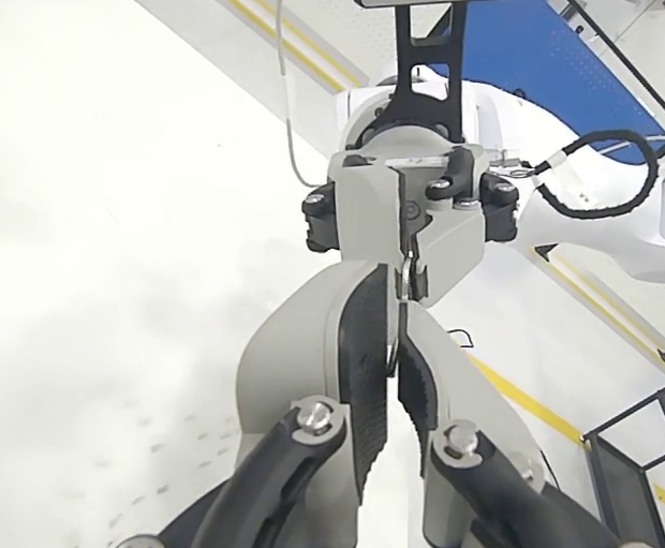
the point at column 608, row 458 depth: 2070 millimetres.
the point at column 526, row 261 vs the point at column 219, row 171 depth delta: 2886 millimetres.
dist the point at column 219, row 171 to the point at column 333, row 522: 479 millimetres.
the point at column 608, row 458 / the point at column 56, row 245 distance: 2361 millimetres.
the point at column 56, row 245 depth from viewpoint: 351 millimetres.
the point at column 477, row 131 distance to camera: 298 millimetres.
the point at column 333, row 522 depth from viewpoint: 88 millimetres.
